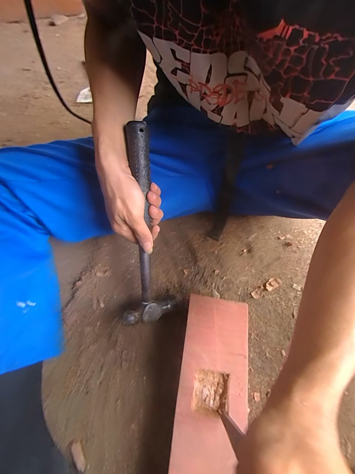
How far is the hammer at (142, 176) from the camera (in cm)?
34.0
